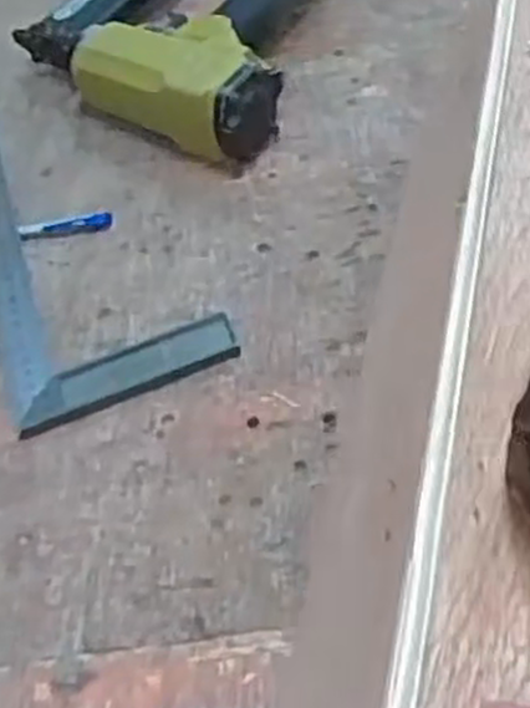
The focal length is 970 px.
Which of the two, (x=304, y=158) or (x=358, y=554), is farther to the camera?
(x=304, y=158)

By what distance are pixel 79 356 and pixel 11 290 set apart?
75 mm

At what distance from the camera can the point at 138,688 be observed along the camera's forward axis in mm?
522

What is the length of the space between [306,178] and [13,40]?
11.23 inches

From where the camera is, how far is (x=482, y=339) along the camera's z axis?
38.8 cm

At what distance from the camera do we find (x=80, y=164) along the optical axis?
72.4 cm

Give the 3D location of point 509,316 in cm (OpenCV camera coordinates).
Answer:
(10.0, -1.5, 39.4)

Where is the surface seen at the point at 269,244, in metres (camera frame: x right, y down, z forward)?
(0.003, -0.075, 0.661)

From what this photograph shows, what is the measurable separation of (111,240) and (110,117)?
112mm

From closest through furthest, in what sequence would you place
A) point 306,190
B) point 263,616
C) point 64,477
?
point 263,616 → point 64,477 → point 306,190

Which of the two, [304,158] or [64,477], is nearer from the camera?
[64,477]

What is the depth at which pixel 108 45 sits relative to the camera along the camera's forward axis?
2.297 feet

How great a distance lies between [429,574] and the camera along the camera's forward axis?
34.0 centimetres

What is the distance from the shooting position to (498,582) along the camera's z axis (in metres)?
0.34

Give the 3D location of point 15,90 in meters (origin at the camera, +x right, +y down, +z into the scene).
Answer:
(-0.198, -0.211, 0.777)

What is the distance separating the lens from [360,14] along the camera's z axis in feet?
2.58

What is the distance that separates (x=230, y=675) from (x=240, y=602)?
34mm

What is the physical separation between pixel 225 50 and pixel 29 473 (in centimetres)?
30.5

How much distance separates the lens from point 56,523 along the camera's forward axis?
576 mm

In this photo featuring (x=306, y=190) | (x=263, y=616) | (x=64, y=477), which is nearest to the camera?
(x=263, y=616)

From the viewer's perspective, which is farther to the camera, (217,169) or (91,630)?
(217,169)

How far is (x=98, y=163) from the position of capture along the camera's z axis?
2.376ft

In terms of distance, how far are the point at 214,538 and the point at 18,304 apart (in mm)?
215
